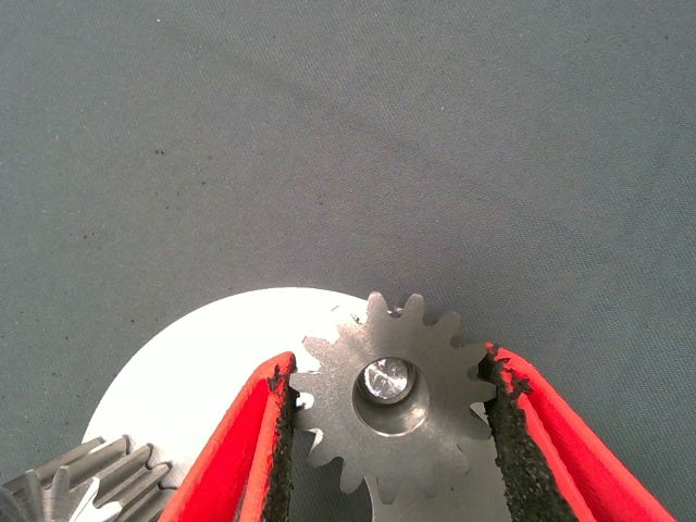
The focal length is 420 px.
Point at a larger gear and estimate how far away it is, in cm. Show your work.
Position in the image: (414, 445)
Endpoints: (374, 294), (411, 495)
Size in pixels = sqrt((411 - 374)**2 + (495 - 294)**2) = 204 px
True size ~ 3.8 cm
Depth = focal length * true size / size in pixels = 420 * 3.8 / 204 = 7.8 cm
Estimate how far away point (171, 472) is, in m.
0.129
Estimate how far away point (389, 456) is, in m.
0.079
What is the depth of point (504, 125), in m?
0.151
